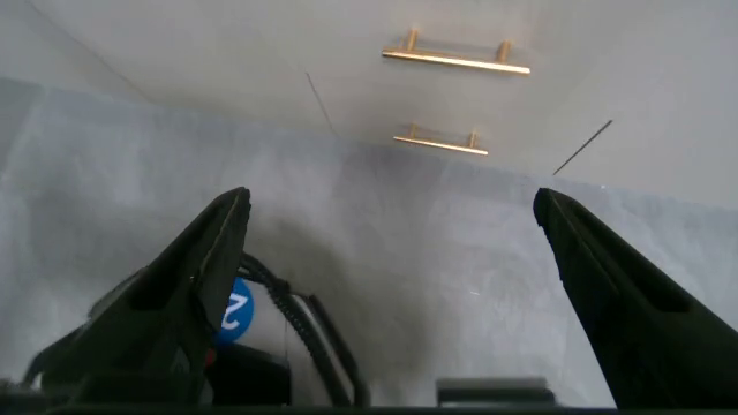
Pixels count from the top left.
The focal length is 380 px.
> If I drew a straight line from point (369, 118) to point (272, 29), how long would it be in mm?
198mm
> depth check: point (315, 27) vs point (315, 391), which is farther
point (315, 391)
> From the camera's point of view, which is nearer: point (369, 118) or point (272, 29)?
point (272, 29)
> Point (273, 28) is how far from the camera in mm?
435mm
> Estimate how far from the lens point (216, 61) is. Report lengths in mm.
555mm
